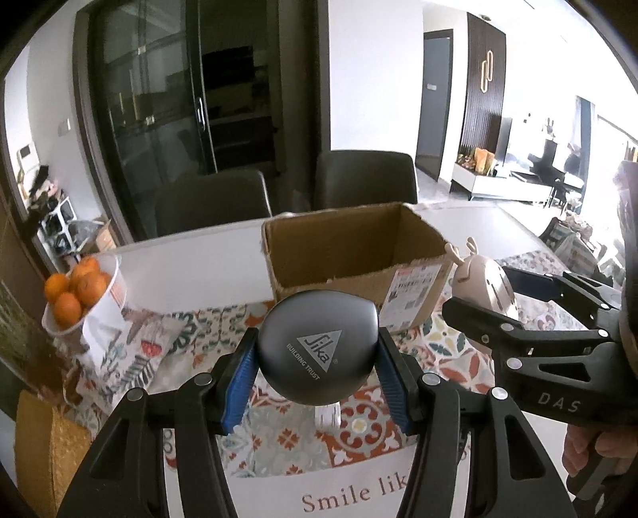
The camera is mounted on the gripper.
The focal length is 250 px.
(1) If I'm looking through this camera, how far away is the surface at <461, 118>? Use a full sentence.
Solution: The image puts the surface at <461, 118> at a depth of 1.974 m.
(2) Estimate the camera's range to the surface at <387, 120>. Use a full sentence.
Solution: The distance between the lens and the surface at <387, 120> is 1.266 m.
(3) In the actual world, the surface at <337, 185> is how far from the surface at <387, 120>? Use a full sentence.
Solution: The segment joining the surface at <337, 185> and the surface at <387, 120> has a length of 0.857 m.
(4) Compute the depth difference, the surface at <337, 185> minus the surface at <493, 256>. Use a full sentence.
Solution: The depth of the surface at <337, 185> exceeds that of the surface at <493, 256> by 0.304 m.
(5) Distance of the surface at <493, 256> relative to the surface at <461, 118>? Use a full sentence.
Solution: The Euclidean distance from the surface at <461, 118> to the surface at <493, 256> measures 2.485 m.
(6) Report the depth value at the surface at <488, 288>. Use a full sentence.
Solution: The distance between the lens and the surface at <488, 288> is 0.122 m.
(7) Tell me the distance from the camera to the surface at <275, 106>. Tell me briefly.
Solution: The surface at <275, 106> is at a depth of 1.300 m.
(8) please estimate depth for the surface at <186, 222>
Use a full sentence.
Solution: In this image, the depth of the surface at <186, 222> is roughly 0.657 m.
